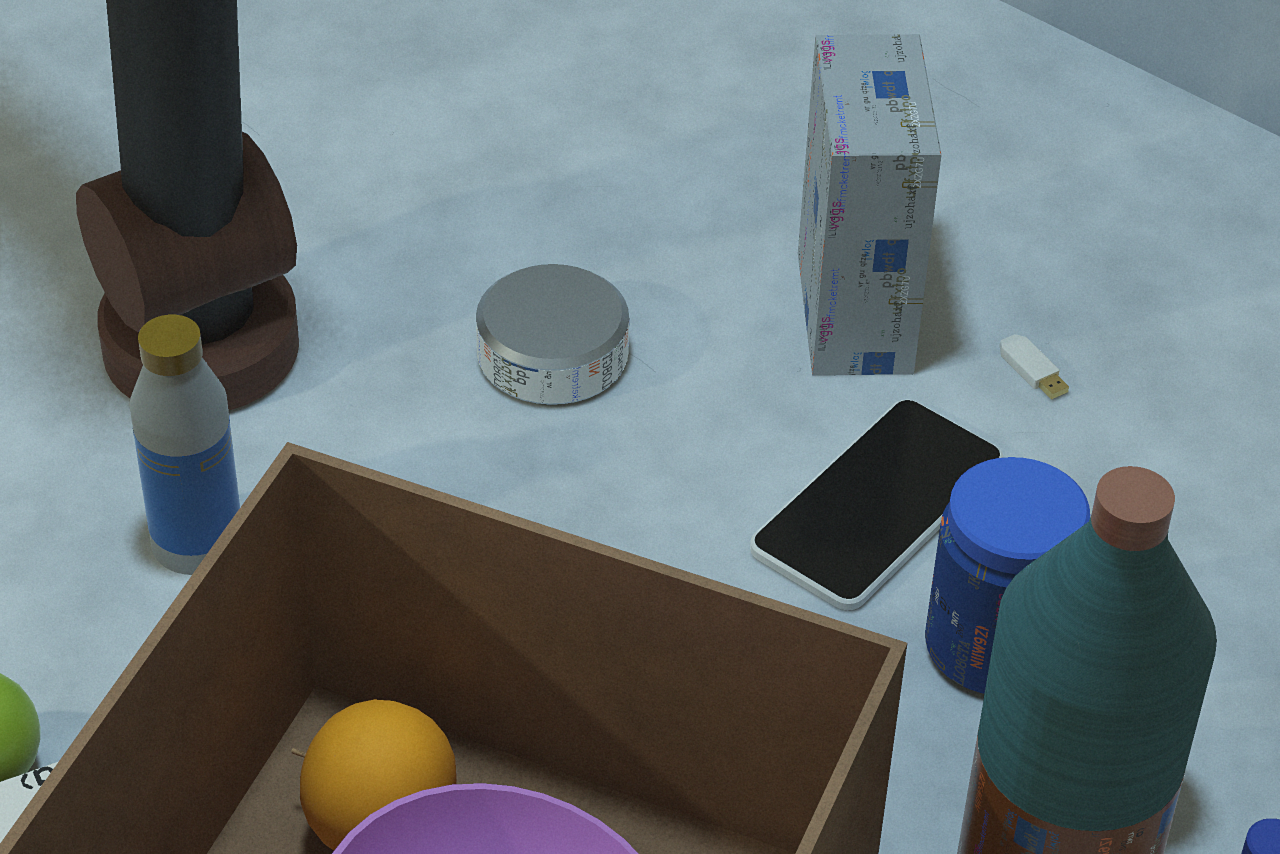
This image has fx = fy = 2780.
Prompt: What's the as-the-crow-flies distance from the can at pixel (x=552, y=334) to pixel (x=664, y=485) in metres? Number only.
Response: 0.11

Prompt: Which has more distance from the camera: the can at pixel (x=552, y=334) or the bottle at pixel (x=1092, y=687)?
Response: can

Prompt: Please determine how far apart the box at pixel (x=867, y=203) and the bottle at pixel (x=1092, y=687) are. Report lengths in metres. Number only.
Response: 0.44

